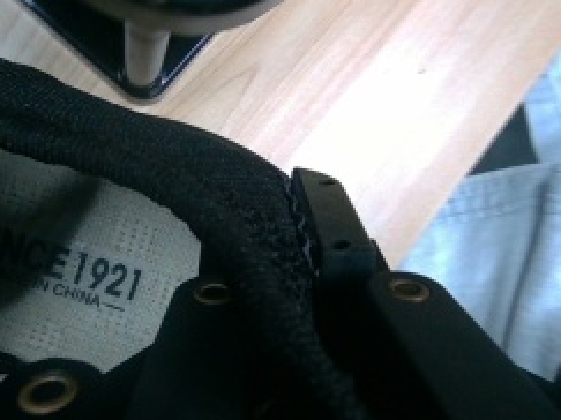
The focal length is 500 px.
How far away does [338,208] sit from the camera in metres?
0.100

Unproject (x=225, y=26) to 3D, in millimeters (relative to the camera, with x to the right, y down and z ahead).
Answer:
(-17, -56, 154)

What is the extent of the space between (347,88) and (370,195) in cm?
5.6

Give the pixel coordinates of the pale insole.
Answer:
(35, 266)

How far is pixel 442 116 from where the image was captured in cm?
28.1

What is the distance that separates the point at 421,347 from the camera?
6.6 cm

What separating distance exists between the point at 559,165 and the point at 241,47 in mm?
221

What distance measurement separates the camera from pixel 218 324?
0.074m

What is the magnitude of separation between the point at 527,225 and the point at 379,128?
0.457 feet

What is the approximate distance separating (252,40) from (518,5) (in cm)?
16.0

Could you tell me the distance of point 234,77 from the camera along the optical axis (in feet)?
0.807

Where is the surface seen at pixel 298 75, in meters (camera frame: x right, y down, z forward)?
(0.009, -0.068, 0.256)

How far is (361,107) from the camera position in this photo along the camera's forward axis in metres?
0.266

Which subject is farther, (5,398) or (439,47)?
(439,47)

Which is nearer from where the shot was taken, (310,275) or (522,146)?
(310,275)

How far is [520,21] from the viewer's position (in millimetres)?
297

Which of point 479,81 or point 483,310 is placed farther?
point 483,310

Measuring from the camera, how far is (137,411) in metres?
0.056
